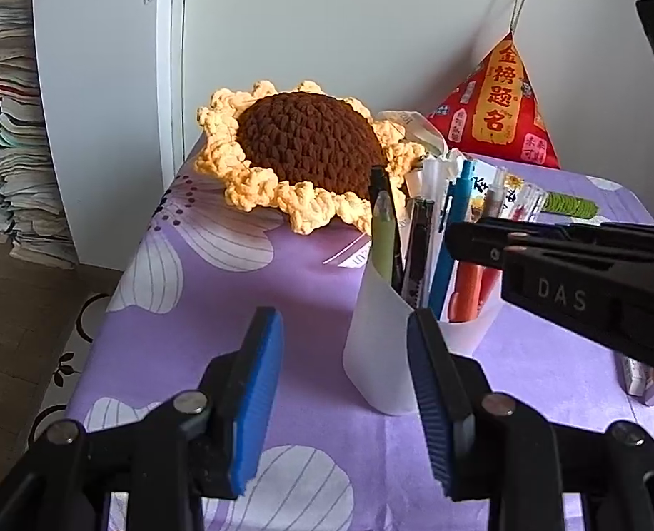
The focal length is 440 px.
[request] I need to know which of pixel 398,117 and pixel 329,26 is farther from the camera.
[reply] pixel 329,26
[request] Can you see whether pixel 193,376 or pixel 296,164 is farther from the camera?
[reply] pixel 296,164
[request] Pixel 385,68 — depth? Measure in centimetres.
[reply] about 62.9 cm
